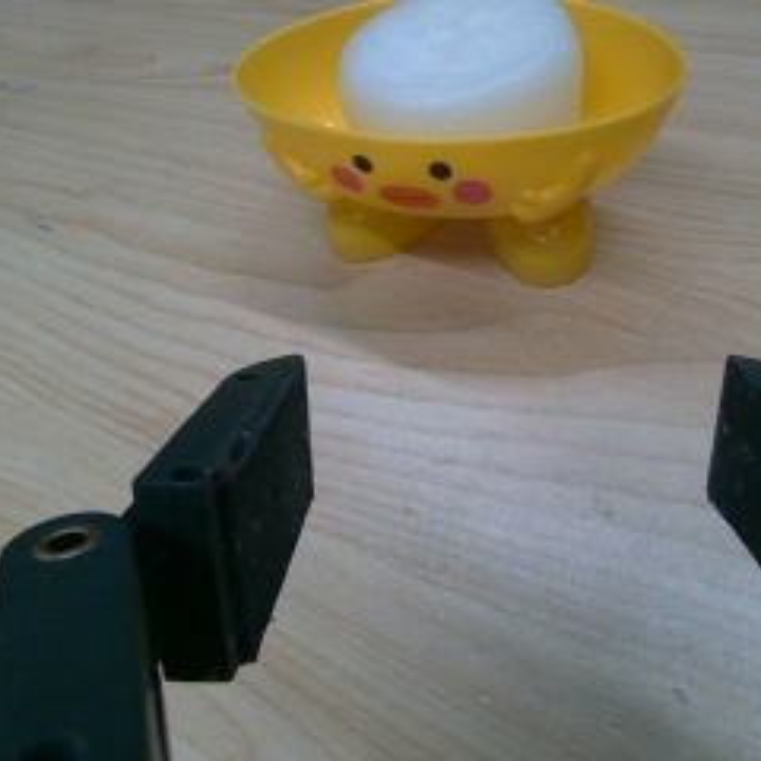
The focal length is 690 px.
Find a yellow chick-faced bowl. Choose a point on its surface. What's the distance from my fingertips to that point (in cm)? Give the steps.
Where the fingertips would meet: at (509, 433), depth ≈ 11.2 cm
Yellow chick-faced bowl: at (508, 169), depth ≈ 16.6 cm
Ahead = object depth - fingertip depth = 16.6 - 11.2 = 5.4 cm
Right of the fingertips ≈ 0.4 cm
Down from the fingertips ≈ -6.0 cm
Distance = √(ahead² + right² + down²) = √(5.4² + 0.4² + (-6.0)²) = 8.1 cm
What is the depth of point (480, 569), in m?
0.157
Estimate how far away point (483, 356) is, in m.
0.194
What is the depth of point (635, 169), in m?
0.235
